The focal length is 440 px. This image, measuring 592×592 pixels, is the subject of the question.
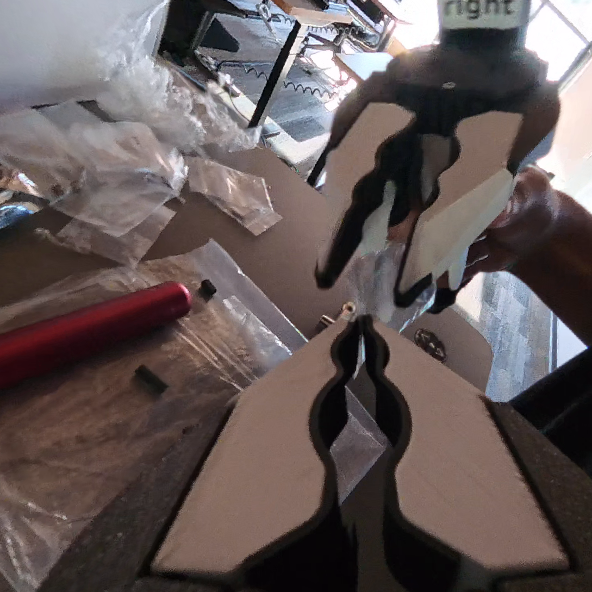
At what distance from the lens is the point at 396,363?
0.105 m

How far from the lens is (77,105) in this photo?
324mm

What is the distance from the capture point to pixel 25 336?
19.5 centimetres

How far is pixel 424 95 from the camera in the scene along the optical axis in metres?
0.203

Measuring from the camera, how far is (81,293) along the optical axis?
24.1 centimetres

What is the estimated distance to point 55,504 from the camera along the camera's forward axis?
170 millimetres

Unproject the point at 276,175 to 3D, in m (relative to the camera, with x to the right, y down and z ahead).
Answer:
(-0.009, -0.100, 0.415)

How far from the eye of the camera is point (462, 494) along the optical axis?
0.066 m

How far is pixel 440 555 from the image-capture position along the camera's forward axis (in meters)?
0.059

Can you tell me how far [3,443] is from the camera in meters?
0.179
